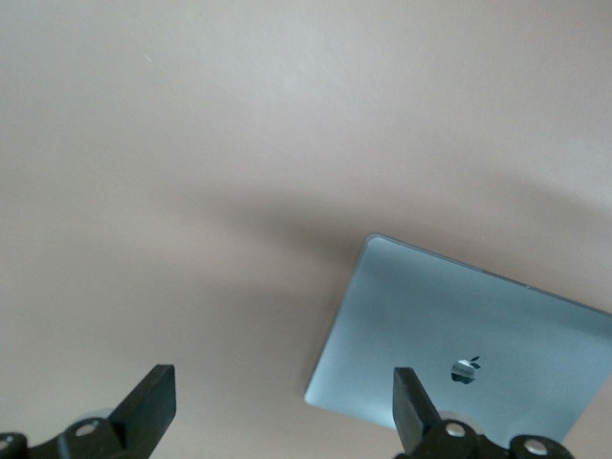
Find the laptop. Give the pixel, then the depth in mm.
(x=459, y=349), 401 mm
